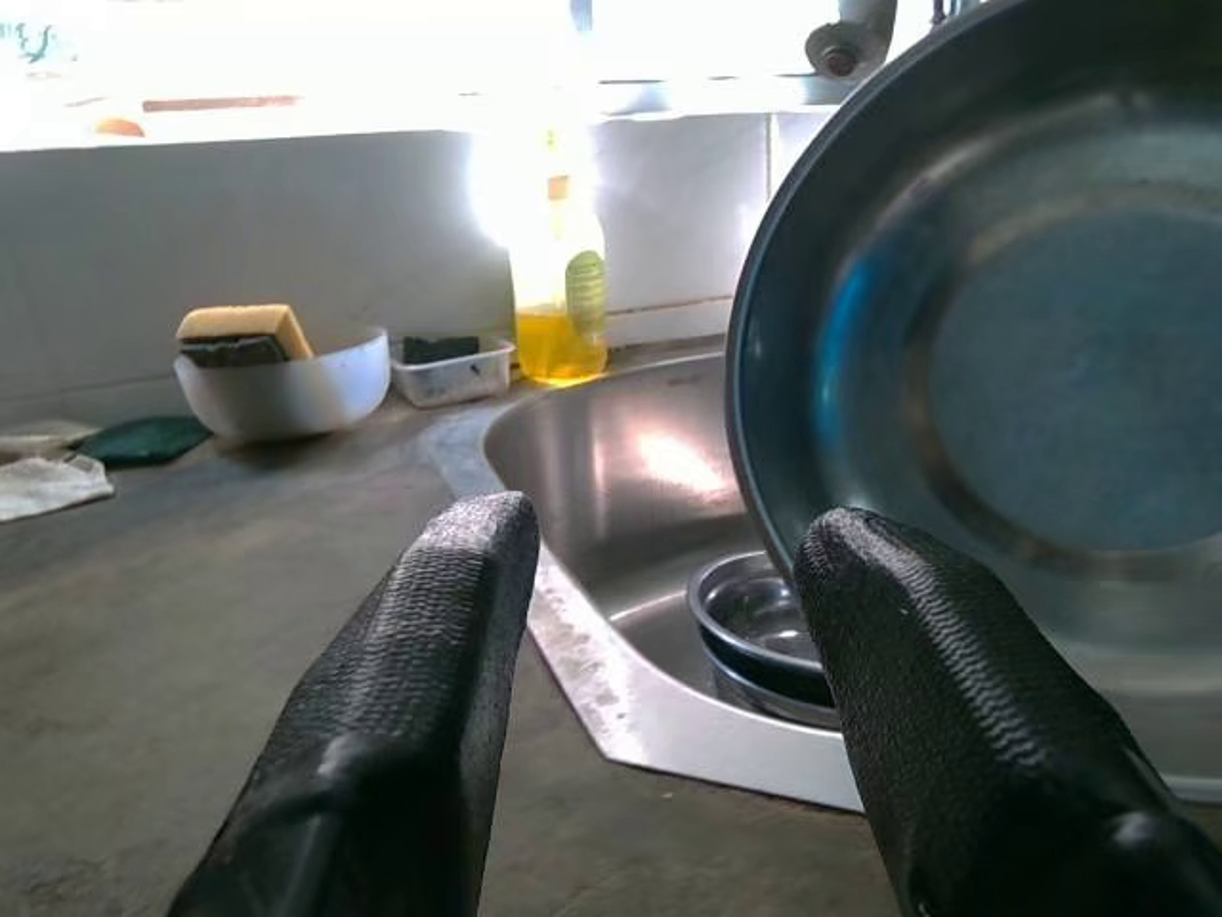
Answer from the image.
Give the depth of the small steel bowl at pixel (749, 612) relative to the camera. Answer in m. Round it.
0.51 m

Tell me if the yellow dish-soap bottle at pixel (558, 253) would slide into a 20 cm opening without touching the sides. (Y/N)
Y

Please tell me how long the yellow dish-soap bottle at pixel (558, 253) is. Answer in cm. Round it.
18 cm

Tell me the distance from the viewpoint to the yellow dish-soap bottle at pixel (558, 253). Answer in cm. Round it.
58 cm

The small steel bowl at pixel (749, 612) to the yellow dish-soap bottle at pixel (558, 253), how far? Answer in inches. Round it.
11 in

